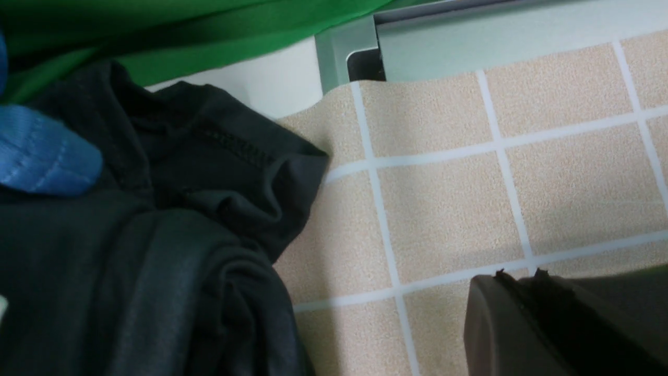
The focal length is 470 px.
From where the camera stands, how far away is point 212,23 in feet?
0.552

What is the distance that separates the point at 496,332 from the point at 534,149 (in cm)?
9.0

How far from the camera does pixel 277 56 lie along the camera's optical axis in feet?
0.560

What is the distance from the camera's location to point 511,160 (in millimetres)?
162

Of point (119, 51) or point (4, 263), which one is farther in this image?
point (119, 51)

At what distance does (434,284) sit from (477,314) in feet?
0.155

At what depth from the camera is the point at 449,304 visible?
156 millimetres

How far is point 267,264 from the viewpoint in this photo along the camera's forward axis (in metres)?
0.137

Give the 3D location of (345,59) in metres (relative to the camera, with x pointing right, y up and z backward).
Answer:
(0.003, 0.048, -0.168)

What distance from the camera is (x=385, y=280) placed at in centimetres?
15.5

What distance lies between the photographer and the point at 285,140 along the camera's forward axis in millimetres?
158

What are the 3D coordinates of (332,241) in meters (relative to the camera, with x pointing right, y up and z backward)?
(-0.001, -0.016, -0.156)

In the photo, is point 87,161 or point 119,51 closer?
point 87,161

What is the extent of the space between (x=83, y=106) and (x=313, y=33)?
3.20 inches

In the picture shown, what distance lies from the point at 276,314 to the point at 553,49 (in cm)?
13.0

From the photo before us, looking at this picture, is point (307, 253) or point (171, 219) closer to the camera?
point (171, 219)

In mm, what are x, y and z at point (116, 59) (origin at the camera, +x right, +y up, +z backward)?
(-79, 49, -171)

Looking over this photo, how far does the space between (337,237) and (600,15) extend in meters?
0.122

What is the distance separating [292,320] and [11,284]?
70 mm

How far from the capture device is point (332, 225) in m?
0.155

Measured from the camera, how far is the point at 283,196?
149mm
